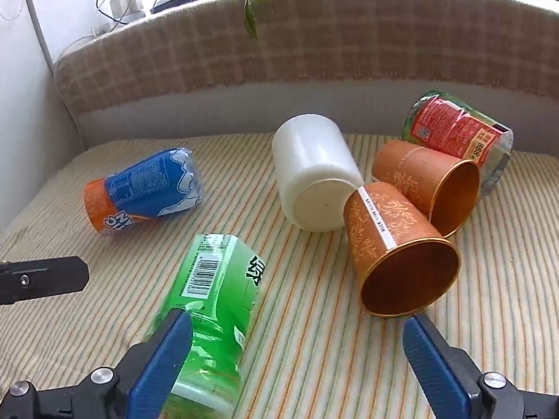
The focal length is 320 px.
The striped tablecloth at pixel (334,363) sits 19.9 centimeters from the camera.
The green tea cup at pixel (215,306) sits 17.8 centimeters from the camera.
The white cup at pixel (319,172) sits 23.8 centimeters from the camera.
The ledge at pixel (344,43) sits 35.5 centimeters from the camera.
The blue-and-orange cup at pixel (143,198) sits 29.1 centimeters from the camera.
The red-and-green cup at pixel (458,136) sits 25.3 centimeters from the camera.
